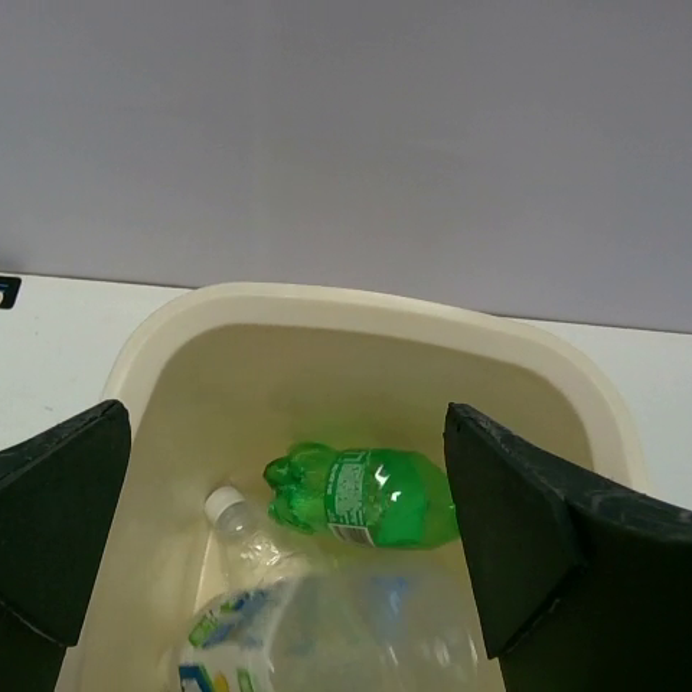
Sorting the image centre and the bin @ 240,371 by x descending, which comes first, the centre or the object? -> The centre.
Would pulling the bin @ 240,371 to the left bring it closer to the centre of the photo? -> No.
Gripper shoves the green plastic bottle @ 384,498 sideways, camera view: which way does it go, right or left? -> Right.
